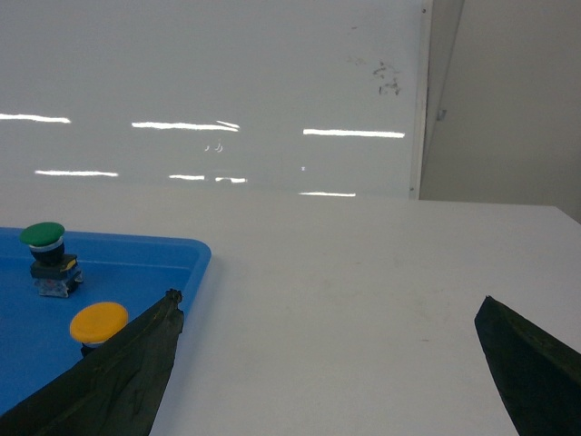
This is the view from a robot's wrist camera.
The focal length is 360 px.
depth at the surface at 271,355: 34.7 cm.
the surface at 550,298 / the surface at 187,29 distance: 66.9 cm.
depth at the surface at 187,29: 61.3 cm.
the surface at 114,322 camera distance: 27.3 cm.
the surface at 340,316 range from camera: 39.7 cm.
which nearer the surface at 225,161 or the surface at 186,358: The surface at 186,358.
the surface at 550,298 distance from lens: 44.0 cm.
